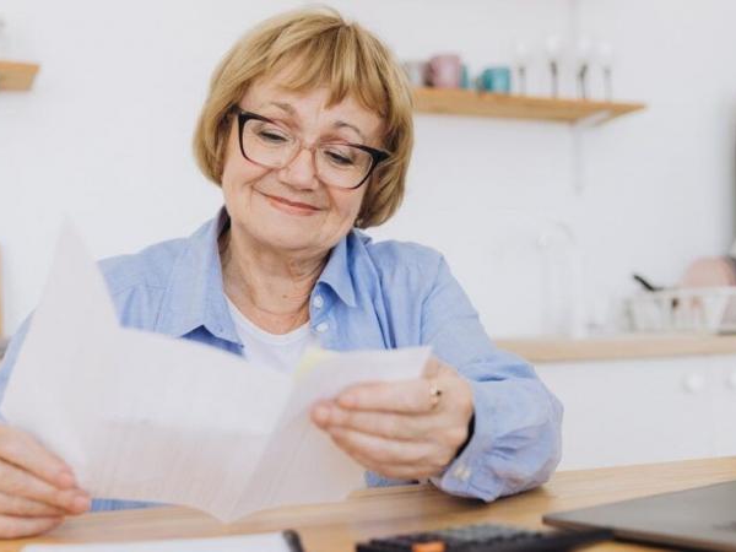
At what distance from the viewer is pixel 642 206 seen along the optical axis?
3.17 m

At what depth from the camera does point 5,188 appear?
2454mm

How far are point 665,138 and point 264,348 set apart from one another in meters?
2.18

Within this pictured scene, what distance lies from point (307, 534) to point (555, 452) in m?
0.34

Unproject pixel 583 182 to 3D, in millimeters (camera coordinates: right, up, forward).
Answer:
(640, 279, 3079)

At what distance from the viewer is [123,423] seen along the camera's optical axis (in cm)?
74

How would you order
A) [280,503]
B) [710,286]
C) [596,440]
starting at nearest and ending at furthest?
[280,503], [596,440], [710,286]

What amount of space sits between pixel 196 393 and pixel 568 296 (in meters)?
2.39

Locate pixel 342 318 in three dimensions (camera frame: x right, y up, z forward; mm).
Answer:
(-34, -57, 1402)

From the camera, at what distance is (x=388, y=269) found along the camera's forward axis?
1.44 metres

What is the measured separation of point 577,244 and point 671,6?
846 millimetres

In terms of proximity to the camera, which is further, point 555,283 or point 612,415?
point 555,283

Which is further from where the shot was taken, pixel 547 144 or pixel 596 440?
pixel 547 144

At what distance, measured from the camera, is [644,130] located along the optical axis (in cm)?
319

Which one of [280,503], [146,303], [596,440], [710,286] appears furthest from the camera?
[710,286]

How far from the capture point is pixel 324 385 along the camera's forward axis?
2.44ft

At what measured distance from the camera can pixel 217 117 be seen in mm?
1404

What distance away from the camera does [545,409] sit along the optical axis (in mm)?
1077

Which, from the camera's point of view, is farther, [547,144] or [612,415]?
[547,144]

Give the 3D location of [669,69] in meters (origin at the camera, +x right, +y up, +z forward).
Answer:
(0.94, 0.65, 3.24)

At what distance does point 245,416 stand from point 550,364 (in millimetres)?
1716

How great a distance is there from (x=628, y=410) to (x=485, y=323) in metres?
0.58

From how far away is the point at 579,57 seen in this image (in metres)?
2.99
